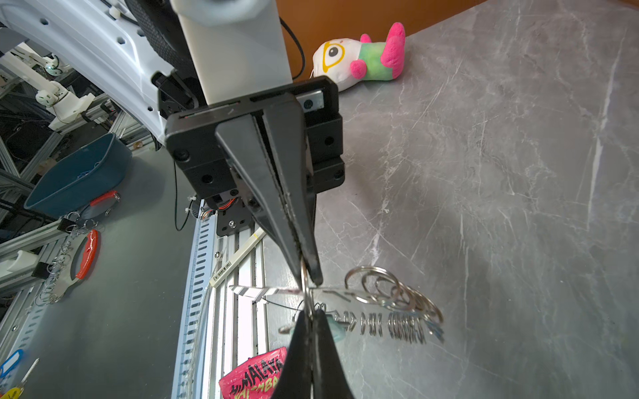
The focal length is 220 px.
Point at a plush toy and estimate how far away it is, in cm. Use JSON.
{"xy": [349, 60], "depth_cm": 43.6}
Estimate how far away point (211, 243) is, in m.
0.390
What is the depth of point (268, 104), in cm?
11.5
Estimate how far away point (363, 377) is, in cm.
23.3
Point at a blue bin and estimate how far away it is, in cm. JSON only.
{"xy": [76, 186], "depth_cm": 53.0}
